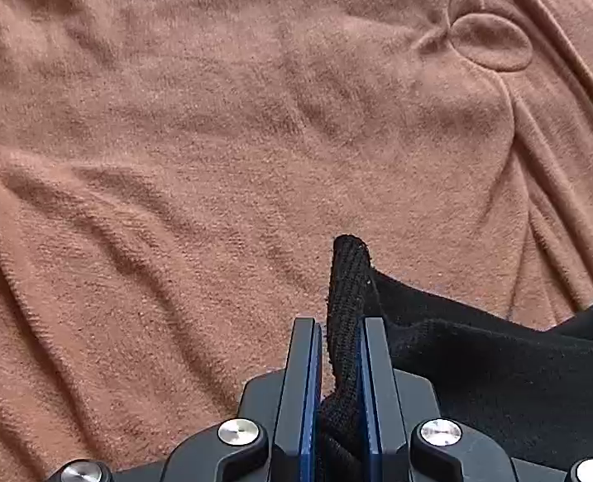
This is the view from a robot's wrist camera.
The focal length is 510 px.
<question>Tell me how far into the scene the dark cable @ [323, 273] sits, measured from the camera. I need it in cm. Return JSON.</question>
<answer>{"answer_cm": null}</answer>
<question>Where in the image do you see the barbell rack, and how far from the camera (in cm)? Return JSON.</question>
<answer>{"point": null, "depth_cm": null}</answer>
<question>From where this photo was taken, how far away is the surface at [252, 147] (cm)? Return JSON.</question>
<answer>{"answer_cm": 24}</answer>
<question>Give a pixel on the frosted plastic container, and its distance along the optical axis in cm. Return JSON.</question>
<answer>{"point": null, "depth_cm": null}</answer>
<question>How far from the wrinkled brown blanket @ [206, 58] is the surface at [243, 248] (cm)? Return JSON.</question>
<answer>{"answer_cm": 11}</answer>
